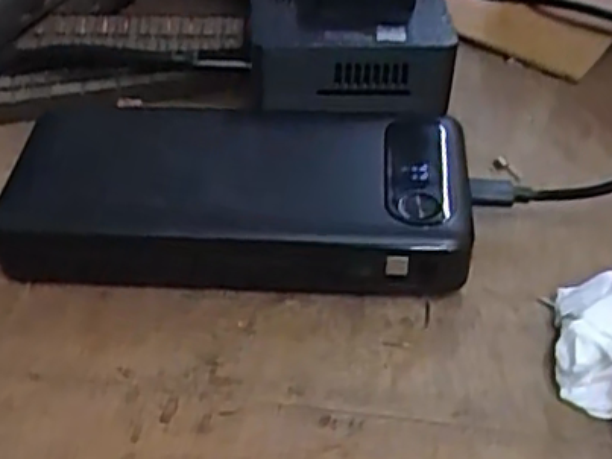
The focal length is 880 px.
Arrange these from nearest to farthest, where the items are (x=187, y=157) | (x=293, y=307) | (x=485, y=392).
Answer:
(x=485, y=392), (x=293, y=307), (x=187, y=157)

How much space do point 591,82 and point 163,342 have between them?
0.716 ft

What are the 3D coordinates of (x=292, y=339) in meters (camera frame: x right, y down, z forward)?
(-0.004, 0.034, 0.269)

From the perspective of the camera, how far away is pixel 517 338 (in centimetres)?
26.7

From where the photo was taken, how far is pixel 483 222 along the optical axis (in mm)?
298

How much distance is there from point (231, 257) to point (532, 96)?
16.0 cm

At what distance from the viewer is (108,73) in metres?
0.350

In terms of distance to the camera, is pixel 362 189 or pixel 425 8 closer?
pixel 362 189

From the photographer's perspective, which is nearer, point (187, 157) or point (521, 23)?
point (187, 157)

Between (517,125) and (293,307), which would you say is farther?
(517,125)

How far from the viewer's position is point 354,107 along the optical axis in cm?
31.6

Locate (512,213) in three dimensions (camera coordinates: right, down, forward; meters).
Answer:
(0.070, -0.005, 0.298)

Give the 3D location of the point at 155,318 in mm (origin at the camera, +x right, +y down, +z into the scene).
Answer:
(-47, 28, 275)

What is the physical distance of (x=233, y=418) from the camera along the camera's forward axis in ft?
0.812

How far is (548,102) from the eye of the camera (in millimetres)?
361

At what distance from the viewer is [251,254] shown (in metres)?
0.269

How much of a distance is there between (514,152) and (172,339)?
0.486 ft

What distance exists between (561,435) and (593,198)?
0.303 ft

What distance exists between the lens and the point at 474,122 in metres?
0.342

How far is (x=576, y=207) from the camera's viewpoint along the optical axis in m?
0.303

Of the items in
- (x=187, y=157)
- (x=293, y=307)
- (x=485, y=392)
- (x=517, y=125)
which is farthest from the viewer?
(x=517, y=125)

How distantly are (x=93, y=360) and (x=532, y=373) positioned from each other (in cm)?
13.0

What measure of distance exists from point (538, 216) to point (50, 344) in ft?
0.545
